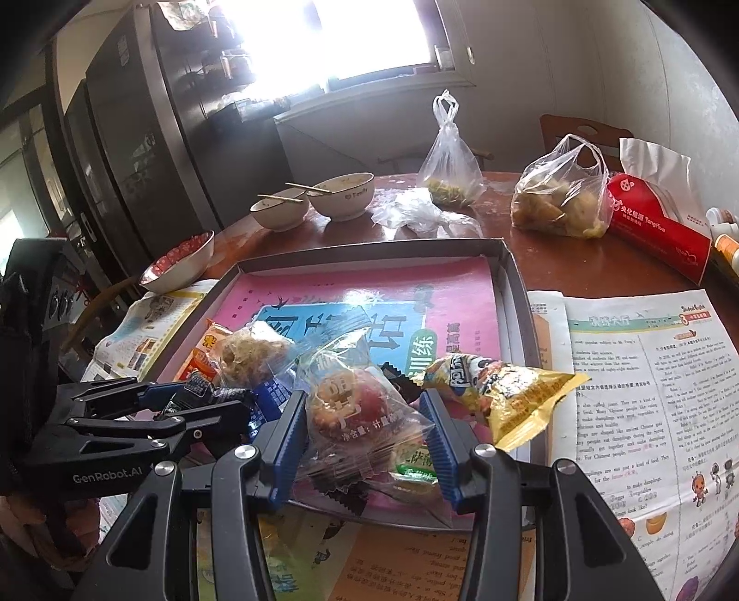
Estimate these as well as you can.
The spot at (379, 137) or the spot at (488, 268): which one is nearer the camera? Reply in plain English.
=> It looks like the spot at (488, 268) is nearer.
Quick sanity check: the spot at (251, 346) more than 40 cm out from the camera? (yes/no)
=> no
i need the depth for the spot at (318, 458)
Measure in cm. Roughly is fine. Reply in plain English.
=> That's 11 cm.
